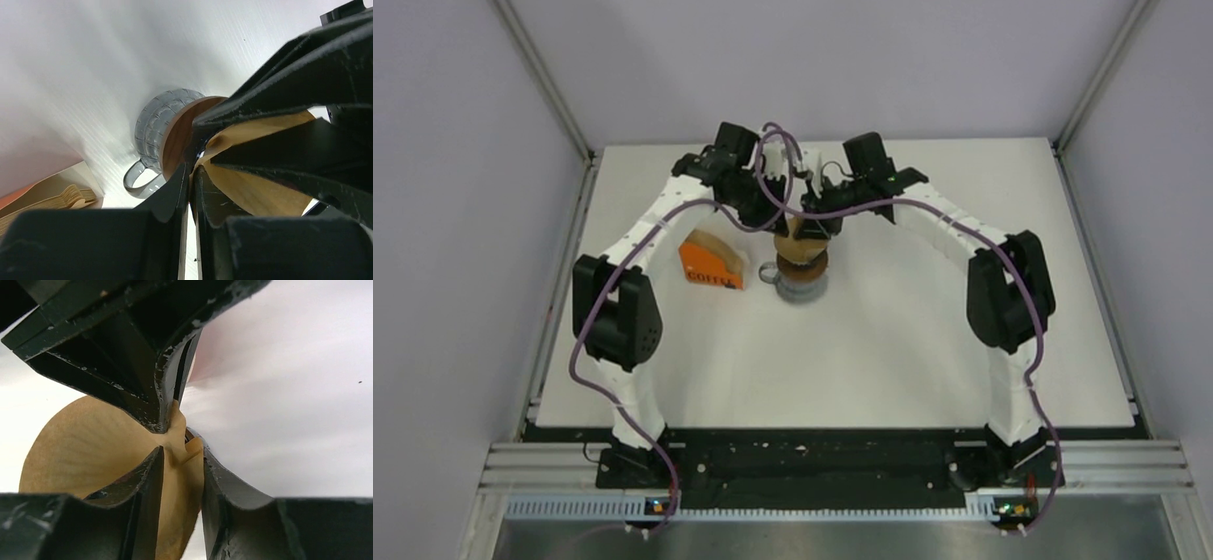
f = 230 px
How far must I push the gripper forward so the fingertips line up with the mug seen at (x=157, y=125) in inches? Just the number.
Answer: 3.2
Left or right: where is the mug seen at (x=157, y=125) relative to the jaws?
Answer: left
